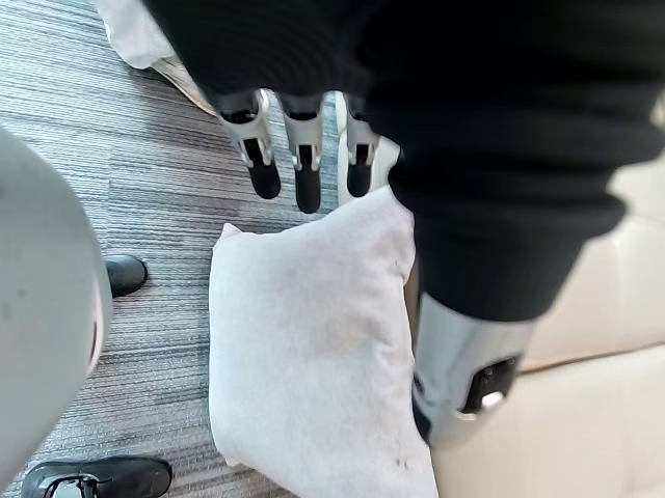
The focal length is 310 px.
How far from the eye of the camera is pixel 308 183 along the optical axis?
172 mm

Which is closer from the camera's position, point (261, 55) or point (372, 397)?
point (261, 55)

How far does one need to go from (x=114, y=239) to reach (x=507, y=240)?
1.995 ft

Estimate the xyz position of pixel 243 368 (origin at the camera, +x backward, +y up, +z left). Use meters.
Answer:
(-0.398, -0.142, 0.124)

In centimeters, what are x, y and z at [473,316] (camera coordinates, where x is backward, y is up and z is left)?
(-6.4, -1.2, -2.7)

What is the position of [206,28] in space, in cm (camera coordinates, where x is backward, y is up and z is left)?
(-6.2, 4.5, 2.6)

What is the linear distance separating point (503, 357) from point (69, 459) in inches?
24.50

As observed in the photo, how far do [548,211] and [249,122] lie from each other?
0.371 ft

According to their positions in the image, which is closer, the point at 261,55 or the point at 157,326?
the point at 261,55

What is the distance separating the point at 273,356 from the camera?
35.9 centimetres

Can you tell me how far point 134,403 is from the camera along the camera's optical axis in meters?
0.49

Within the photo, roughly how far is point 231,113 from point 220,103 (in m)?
0.02

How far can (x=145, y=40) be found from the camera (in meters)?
0.57

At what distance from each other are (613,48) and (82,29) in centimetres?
78.0

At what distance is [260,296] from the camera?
392mm

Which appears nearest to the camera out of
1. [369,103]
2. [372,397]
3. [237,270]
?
[369,103]

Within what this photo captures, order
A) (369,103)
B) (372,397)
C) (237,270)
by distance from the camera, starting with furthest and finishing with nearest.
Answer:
(237,270)
(372,397)
(369,103)

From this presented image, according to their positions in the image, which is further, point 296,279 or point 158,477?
point 158,477

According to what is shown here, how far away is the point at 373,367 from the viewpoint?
0.30 m

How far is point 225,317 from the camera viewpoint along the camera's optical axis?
455mm

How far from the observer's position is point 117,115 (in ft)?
1.78

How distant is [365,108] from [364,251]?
0.840 feet

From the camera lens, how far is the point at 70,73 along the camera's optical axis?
20.67 inches
